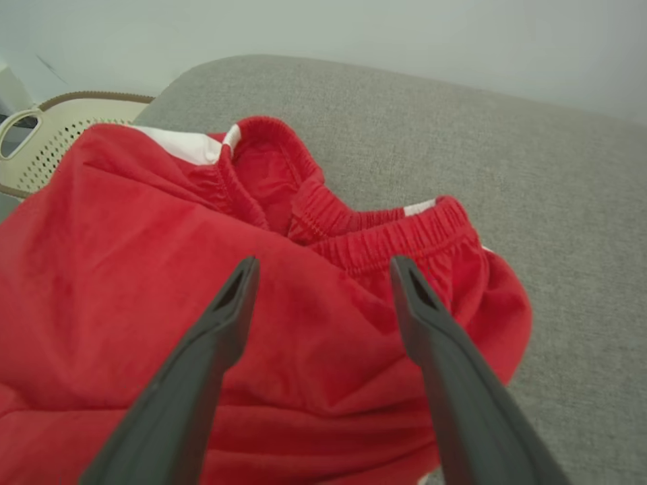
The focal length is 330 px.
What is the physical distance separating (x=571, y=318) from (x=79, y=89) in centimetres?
65.2

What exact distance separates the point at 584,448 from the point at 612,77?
417mm

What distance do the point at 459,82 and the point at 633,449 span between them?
0.386 metres

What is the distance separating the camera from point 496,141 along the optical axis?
0.727 ft

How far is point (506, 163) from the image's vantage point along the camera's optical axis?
20.6cm

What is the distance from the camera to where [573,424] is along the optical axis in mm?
117

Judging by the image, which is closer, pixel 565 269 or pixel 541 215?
pixel 565 269

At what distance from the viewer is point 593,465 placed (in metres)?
0.109

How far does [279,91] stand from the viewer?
0.252 m

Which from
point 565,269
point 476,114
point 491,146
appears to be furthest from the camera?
point 476,114

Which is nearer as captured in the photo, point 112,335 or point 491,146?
point 112,335

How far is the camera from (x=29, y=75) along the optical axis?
47.9 cm

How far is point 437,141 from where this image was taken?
8.51 inches

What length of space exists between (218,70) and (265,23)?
0.477ft

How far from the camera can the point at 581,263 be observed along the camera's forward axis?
0.159 metres

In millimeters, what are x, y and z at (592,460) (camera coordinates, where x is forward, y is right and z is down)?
(110, 97, 79)

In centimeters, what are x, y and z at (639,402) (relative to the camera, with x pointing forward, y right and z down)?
(12.2, 12.7, 6.4)

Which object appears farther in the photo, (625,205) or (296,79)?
(296,79)

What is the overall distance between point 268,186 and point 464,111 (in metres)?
0.163

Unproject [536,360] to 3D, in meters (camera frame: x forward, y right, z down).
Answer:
(0.131, 0.088, 0.049)

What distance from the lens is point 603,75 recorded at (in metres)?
0.352

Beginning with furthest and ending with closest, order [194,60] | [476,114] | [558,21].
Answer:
[194,60] > [558,21] > [476,114]

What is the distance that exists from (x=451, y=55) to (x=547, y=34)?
96 mm
